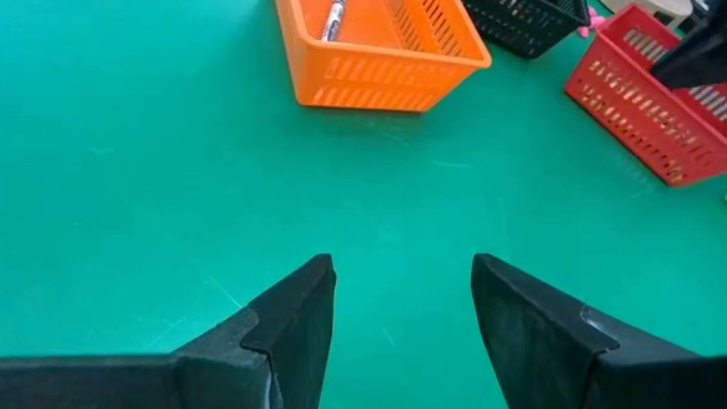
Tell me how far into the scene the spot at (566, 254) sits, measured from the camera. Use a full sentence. The camera is separated from the spot at (566, 254) by 259 mm.
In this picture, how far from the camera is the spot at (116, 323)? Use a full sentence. The z-distance from the camera to the spot at (116, 323) is 155 mm.
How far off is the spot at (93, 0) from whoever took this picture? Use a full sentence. The spot at (93, 0) appears at a camera distance of 228 mm.
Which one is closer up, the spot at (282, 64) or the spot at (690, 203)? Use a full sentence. The nearer to the camera, of the spot at (282, 64) and the spot at (690, 203), is the spot at (282, 64).
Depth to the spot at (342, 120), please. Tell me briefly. The spot at (342, 120) sits 250 mm from the camera.
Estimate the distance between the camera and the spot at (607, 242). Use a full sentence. From where the picture was taken, the spot at (607, 242) is about 278 mm away.
